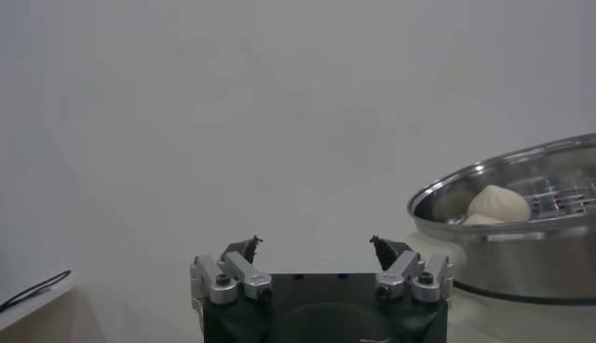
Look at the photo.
What is the depth value of the point at (386,161)? No need to be exact. -> 24 inches
Need the closer of the point at (548,289) and the point at (169,82) to the camera. -> the point at (548,289)
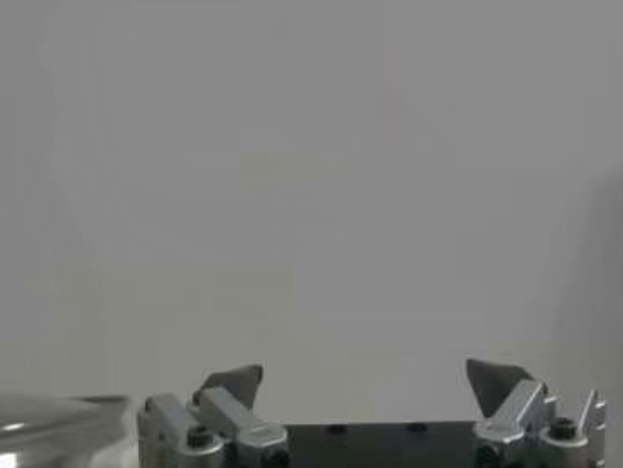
What is the depth value of the point at (117,29)? No need to be exact. -> 25 inches
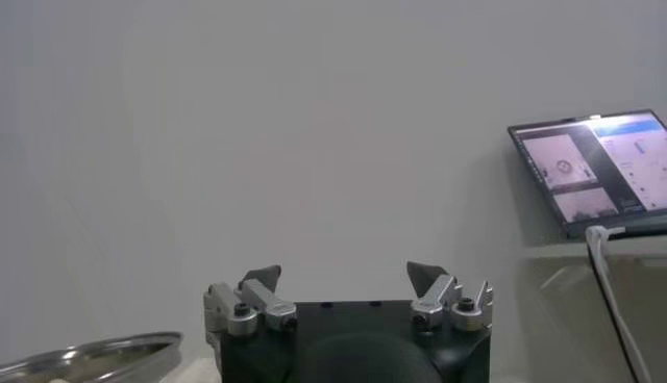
What is the depth value of the point at (267,33)? No need to be exact. -> 25 inches
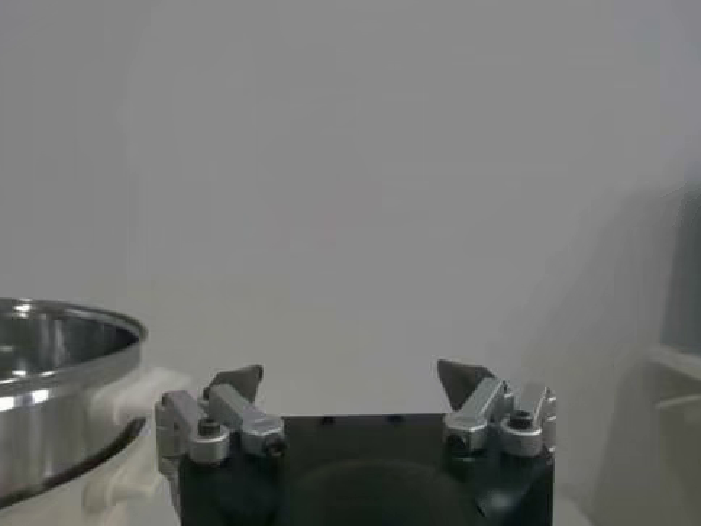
What is the depth value of the point at (668,338)? No need to be exact. -> 23 inches
